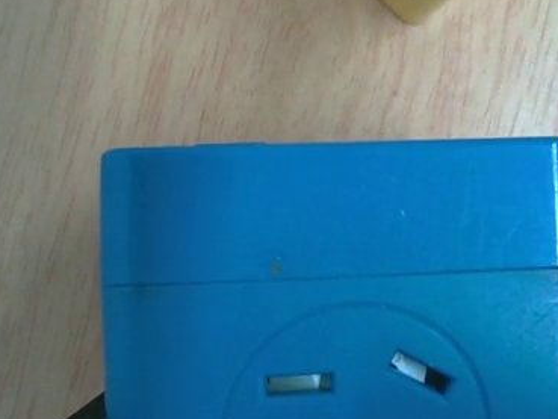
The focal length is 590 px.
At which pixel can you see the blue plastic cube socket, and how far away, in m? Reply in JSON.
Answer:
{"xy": [339, 345], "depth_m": 0.069}

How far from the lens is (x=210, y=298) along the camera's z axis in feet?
0.232

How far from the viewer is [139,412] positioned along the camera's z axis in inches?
2.85

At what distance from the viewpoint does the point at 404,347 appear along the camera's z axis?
69 millimetres

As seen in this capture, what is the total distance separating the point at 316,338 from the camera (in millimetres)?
69

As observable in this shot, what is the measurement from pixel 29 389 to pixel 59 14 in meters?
0.086

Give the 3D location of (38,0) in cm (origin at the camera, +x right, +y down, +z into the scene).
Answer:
(-5.5, -4.8, 14.3)

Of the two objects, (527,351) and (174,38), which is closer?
(527,351)

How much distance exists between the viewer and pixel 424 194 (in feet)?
0.225

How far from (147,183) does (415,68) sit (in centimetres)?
8.8

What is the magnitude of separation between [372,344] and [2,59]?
11.6 cm

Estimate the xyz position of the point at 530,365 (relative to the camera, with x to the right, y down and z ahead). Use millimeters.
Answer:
(30, 19, 68)

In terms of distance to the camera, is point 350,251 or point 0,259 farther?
point 0,259

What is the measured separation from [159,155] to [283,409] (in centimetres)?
3.3

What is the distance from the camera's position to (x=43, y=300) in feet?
0.464

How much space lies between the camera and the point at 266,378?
7.1 cm

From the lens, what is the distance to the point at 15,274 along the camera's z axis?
0.142 meters

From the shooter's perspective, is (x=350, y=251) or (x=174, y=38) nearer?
(x=350, y=251)
